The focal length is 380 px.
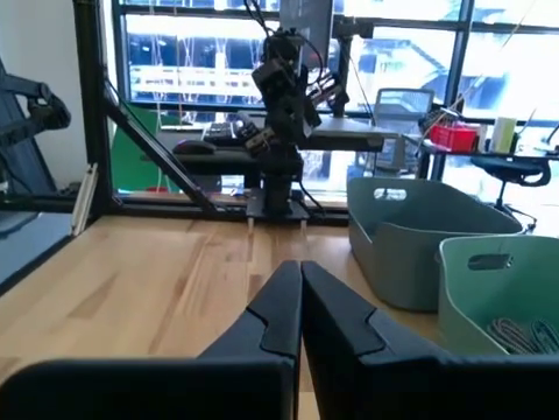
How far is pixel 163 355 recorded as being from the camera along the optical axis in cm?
39.0

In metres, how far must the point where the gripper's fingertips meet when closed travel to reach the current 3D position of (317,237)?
0.62

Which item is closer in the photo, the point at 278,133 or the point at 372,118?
the point at 278,133

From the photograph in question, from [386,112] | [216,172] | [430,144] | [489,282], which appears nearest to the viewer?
[489,282]

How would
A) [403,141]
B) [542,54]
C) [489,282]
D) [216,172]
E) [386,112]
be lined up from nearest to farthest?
[489,282] → [216,172] → [403,141] → [386,112] → [542,54]

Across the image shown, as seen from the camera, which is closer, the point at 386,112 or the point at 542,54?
the point at 386,112

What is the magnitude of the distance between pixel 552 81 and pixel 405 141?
74.75 inches

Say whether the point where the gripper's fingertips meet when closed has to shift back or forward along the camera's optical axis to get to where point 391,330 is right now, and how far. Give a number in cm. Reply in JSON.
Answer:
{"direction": "back", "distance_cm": 4.2}

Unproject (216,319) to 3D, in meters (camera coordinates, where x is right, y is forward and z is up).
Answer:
(-0.078, 0.457, -0.133)

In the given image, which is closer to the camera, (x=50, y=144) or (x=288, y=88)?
(x=288, y=88)

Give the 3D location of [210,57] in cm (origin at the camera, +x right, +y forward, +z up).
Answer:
(-62.9, 338.6, 137.2)

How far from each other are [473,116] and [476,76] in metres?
0.36

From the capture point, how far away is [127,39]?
10.906 ft

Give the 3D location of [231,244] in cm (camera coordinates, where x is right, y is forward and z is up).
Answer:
(-8.7, 67.0, -6.1)

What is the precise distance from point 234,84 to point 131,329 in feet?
10.82

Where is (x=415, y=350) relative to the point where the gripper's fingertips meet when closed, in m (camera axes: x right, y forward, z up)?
(0.015, -0.049, -0.003)

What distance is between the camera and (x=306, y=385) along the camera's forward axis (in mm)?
366

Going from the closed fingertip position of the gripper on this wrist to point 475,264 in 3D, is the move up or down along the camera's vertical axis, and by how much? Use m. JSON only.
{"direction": "down", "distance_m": 0.043}

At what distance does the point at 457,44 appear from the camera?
11.444 ft

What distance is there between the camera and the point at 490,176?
3.40 meters

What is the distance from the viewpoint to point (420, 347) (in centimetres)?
6.2

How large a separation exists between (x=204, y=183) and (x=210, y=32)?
269.7 centimetres

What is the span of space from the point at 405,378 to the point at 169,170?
75.5 cm

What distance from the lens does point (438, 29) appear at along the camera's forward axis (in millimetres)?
3448

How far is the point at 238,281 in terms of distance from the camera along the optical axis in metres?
0.55

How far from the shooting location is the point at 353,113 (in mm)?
3439

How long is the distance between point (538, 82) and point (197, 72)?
3163 mm
